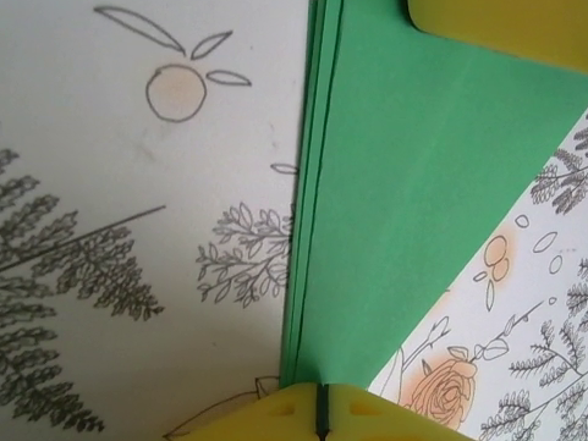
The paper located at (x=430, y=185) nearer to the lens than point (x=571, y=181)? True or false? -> true
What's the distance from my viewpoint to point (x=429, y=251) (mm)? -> 102 mm
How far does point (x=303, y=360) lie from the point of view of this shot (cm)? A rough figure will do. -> 9 cm
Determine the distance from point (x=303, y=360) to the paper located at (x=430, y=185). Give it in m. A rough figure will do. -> 0.04 m
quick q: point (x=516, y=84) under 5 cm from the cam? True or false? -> false
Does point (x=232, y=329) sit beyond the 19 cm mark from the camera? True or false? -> false
